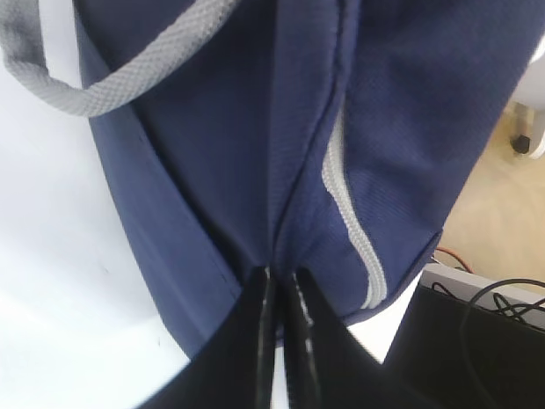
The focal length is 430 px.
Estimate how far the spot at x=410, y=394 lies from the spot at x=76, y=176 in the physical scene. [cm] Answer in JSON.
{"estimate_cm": 26.6}

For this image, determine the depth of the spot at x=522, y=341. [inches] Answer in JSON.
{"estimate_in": 24.5}

